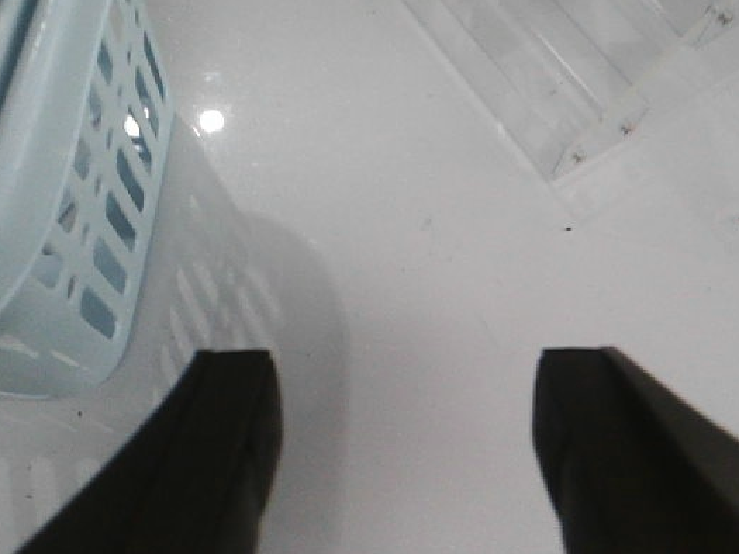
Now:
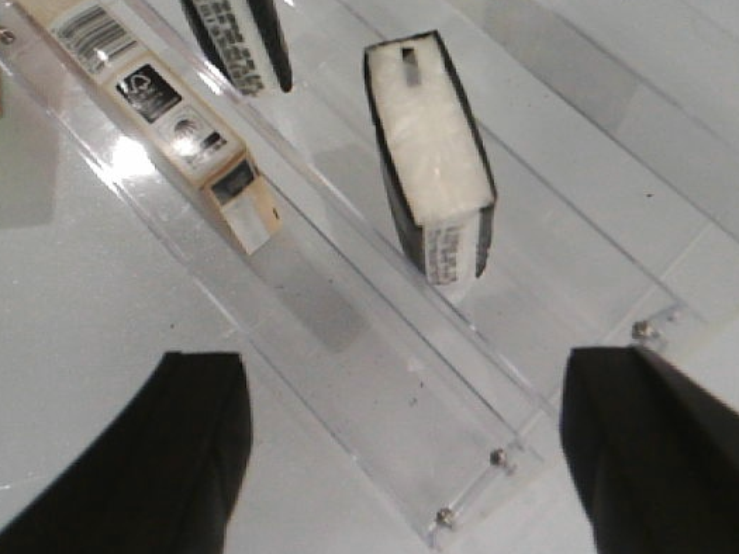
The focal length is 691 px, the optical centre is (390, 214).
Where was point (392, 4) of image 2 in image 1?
out of view
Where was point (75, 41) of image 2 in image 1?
out of view
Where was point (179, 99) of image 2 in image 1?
out of view
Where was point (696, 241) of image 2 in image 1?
out of view
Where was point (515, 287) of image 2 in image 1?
[648, 38]
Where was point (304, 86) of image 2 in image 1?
out of view
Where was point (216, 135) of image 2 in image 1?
out of view
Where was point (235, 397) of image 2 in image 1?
on the gripper
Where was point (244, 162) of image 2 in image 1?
out of view
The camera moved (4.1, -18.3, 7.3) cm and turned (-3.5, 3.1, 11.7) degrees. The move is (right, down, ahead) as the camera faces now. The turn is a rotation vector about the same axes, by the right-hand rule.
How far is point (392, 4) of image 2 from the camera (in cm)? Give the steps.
In image 1: out of view, so can't triangulate
Depth ≈ 37.4 cm
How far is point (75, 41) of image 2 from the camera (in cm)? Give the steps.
In image 1: out of view, so can't triangulate
Depth ≈ 26.0 cm
